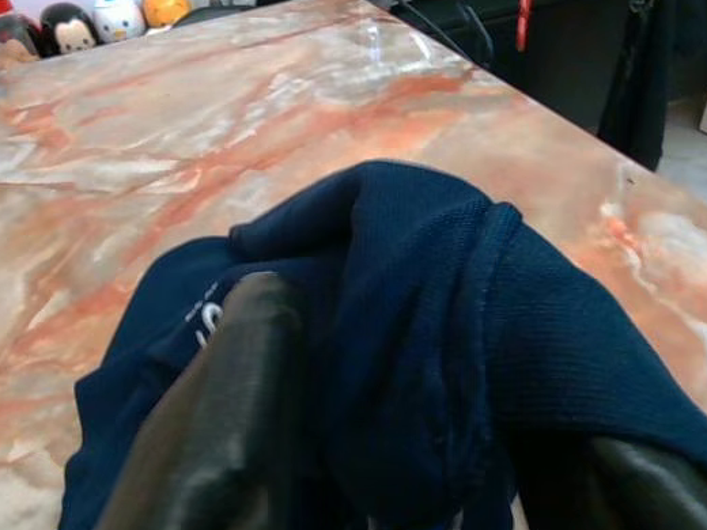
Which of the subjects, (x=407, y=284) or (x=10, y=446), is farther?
(x=10, y=446)

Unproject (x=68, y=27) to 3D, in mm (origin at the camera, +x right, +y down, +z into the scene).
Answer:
(-558, -466, 1088)

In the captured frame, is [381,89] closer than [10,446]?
No

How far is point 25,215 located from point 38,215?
0.011 meters

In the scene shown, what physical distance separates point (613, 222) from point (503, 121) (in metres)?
0.128

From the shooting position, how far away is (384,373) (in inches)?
3.04

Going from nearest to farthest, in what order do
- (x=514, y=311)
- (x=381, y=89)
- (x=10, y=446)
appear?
(x=514, y=311) → (x=10, y=446) → (x=381, y=89)

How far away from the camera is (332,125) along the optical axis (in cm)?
40.9

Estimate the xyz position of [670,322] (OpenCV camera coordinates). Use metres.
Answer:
(0.130, 0.024, 0.226)

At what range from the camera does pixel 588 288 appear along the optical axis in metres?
0.072

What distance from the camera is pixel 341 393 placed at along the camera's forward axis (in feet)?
0.259

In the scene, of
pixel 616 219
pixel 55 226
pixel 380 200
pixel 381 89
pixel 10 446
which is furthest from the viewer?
pixel 381 89

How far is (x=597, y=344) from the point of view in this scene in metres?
0.065

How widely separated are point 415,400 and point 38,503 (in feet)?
0.641

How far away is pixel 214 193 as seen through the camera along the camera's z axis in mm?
360

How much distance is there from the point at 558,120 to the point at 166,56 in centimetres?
43.2

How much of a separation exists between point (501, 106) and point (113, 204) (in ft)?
0.904

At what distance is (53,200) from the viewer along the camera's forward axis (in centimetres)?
38.8

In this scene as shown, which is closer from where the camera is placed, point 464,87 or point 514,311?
point 514,311

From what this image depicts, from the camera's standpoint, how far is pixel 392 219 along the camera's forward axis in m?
0.090

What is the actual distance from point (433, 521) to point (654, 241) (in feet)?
0.770

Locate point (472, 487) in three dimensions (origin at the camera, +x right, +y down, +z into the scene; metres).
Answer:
(0.015, 0.027, 0.069)

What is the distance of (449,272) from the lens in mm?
78
